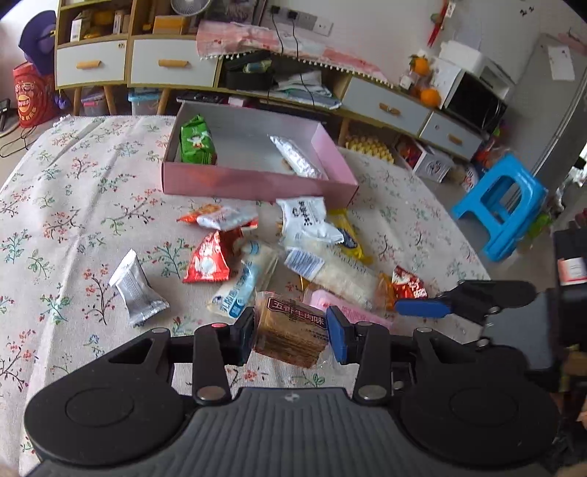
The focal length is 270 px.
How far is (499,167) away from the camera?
0.983 metres

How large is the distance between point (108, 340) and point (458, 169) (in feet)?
6.124

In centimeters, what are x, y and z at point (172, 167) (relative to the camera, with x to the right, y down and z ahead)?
(-12.9, -8.9, 26.9)

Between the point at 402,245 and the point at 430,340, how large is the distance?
0.303 metres

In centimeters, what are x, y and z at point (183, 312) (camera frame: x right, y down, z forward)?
(-9.0, 5.3, 21.3)

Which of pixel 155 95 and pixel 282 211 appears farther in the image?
pixel 155 95

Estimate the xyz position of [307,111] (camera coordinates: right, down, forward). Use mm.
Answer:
(73, -596, 1072)

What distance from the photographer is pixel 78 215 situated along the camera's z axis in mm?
236

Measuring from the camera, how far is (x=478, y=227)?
1.210 meters

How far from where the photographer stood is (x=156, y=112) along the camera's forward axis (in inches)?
38.74

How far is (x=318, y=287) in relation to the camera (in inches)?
9.99

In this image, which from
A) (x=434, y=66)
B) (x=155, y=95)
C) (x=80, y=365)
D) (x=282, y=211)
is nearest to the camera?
(x=80, y=365)

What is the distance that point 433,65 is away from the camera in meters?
1.049

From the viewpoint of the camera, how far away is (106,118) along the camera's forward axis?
1.203 ft

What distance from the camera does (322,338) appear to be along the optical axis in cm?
13.3

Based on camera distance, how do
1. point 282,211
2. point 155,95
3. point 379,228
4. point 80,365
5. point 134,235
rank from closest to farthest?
point 80,365
point 134,235
point 282,211
point 379,228
point 155,95

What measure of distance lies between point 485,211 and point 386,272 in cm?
113.7

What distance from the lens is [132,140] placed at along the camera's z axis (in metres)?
0.341

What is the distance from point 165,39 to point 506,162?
1553 millimetres

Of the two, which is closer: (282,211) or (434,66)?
(282,211)

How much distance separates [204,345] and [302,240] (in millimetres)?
201

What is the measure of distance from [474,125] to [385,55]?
2.025 ft
